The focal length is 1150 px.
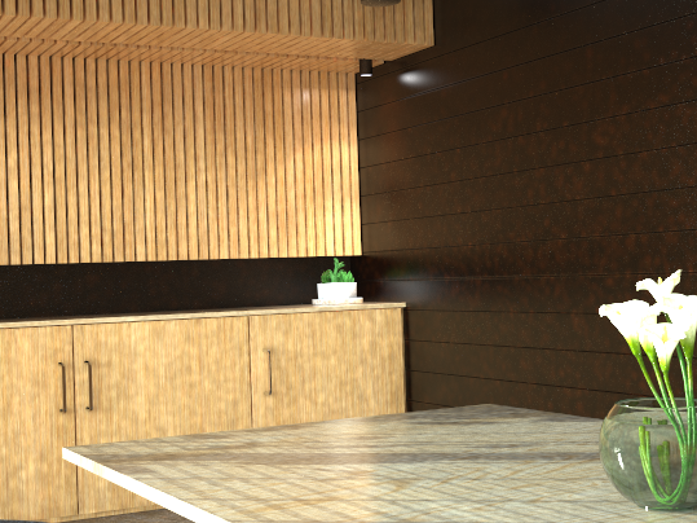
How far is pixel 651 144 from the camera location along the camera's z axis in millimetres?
6179

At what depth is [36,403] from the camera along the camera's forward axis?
712cm

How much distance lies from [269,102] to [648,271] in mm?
3488

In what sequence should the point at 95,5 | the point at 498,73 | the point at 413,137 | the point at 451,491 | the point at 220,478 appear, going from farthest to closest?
1. the point at 413,137
2. the point at 498,73
3. the point at 95,5
4. the point at 220,478
5. the point at 451,491

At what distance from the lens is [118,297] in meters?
8.22

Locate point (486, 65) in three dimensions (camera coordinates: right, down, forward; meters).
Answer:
(0.90, -1.27, 7.46)

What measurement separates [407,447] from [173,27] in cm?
416

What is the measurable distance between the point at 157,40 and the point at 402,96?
1.90 meters

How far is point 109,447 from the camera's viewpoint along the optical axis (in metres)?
3.93

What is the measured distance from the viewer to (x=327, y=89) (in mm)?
8861

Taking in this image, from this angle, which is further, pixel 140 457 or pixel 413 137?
pixel 413 137

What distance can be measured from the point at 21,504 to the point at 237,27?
10.7 feet

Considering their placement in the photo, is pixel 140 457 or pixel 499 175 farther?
pixel 499 175

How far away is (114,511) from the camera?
7371 millimetres

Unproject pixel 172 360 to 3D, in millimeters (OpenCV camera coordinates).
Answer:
(-1162, 653, 7555)

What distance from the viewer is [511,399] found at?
7.32 metres

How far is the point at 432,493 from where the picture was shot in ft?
9.59

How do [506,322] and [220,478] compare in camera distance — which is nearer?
[220,478]

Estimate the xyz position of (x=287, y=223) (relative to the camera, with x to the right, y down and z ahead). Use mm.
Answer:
(-461, -289, 8678)

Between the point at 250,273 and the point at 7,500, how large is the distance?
257 cm

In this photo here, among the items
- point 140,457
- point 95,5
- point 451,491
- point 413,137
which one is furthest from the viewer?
point 413,137

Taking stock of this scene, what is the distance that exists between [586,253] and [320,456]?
3.47 metres

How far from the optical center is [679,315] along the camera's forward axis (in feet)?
8.74
